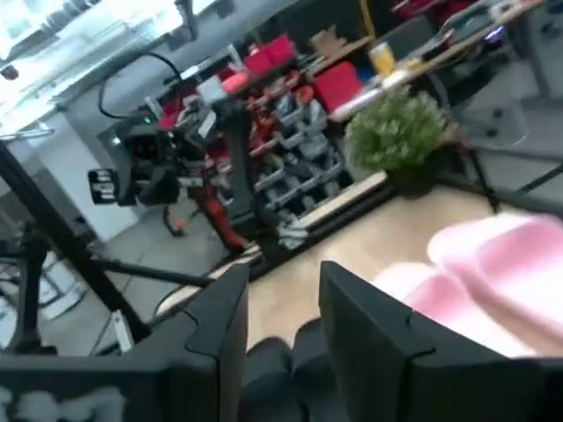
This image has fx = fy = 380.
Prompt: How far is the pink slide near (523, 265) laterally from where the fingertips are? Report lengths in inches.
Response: right 11.0 in

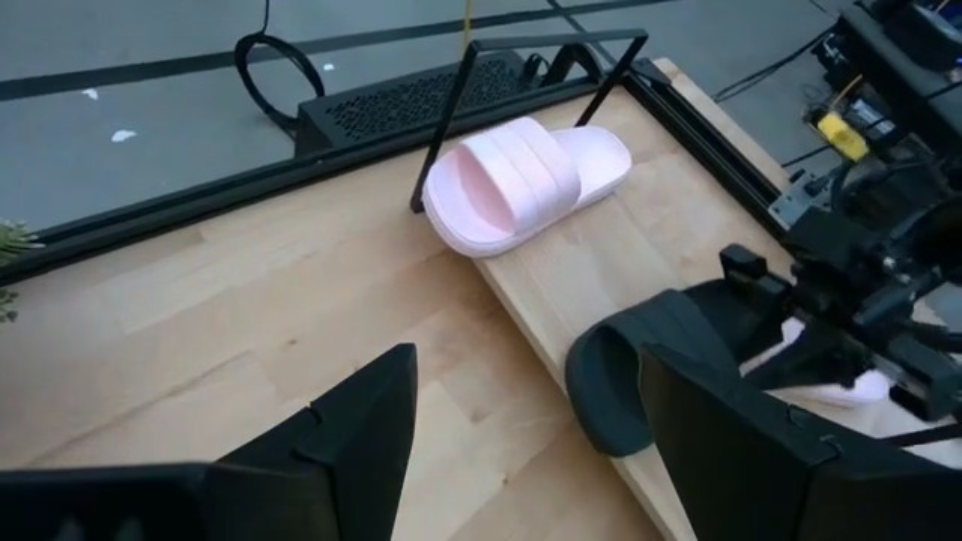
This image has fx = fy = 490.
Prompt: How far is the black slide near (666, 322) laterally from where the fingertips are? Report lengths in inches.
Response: right 5.0 in

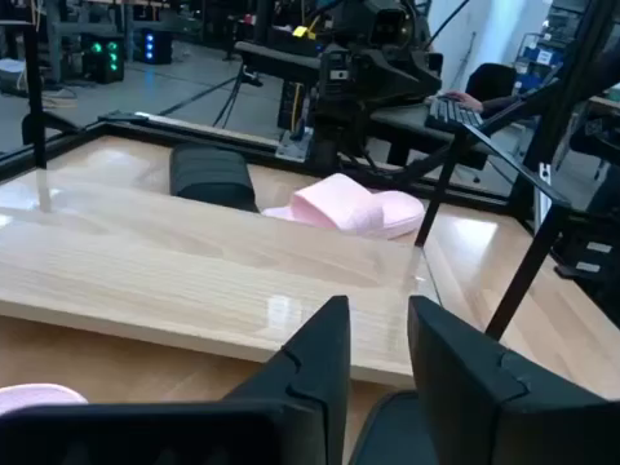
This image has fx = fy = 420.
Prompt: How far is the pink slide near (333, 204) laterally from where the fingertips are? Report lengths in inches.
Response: left 0.7 in

